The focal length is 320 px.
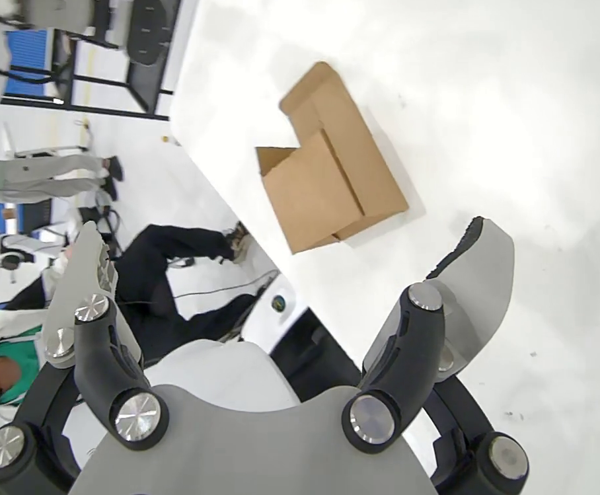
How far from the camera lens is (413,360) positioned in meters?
0.071

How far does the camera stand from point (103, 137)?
2.658 meters

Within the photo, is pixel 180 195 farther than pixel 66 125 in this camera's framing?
No

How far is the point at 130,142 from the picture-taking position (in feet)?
7.661

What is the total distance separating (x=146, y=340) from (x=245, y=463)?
1.195 m

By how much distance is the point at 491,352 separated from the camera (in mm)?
273

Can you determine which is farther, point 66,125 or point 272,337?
point 66,125

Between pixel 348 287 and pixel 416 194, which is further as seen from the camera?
pixel 348 287

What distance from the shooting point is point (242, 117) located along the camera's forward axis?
0.429 meters

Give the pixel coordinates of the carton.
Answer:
(329,171)

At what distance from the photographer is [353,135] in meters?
0.315

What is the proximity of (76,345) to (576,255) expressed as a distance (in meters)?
0.283

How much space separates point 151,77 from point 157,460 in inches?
56.75

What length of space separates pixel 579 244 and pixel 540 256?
2.5 cm

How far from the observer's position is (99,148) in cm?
272.0

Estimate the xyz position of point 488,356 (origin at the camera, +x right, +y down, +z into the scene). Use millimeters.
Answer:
(148, 89, 275)

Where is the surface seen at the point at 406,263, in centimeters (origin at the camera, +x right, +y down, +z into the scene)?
(9.4, 1.7, 31.1)

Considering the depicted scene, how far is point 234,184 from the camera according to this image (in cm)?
46.4
